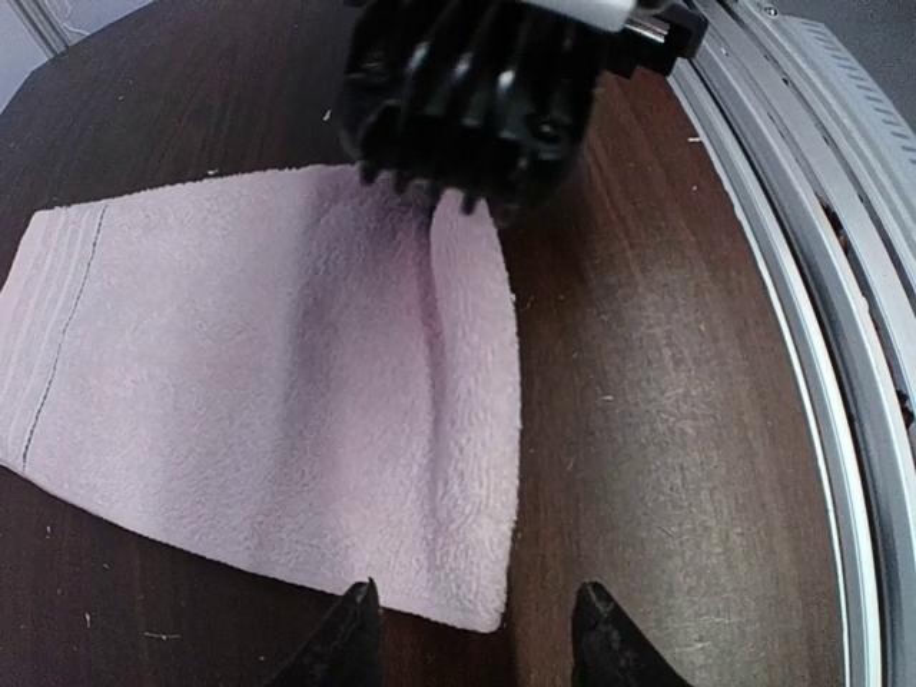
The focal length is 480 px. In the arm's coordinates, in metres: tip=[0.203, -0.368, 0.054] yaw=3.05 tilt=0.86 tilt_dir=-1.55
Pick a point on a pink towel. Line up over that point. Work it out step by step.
Pink towel: at (259, 368)
Where the gripper would land: (491, 597)
Gap right in the image ≈ -0.084 m
Gap up in the image ≈ 0.074 m
Image right, in the arm's axes = (cos(yaw), sin(yaw)) = (cos(3.05), sin(3.05)) = (-0.996, 0.091)
Image up, in the arm's axes = (-sin(yaw), cos(yaw)) = (-0.091, -0.996)
Move = gap right * image right + gap up * image up = -0.084 * (-0.996, 0.091) + 0.074 * (-0.091, -0.996) = (0.077, -0.081) m
Target = tip + move = (0.203, -0.368) + (0.077, -0.081) = (0.280, -0.449) m
Length of the move = sqrt(0.077^2 + (-0.081)^2) = 0.112 m
Lined up before the move (within 0.02 m)? 0.112 >= 0.02, so no
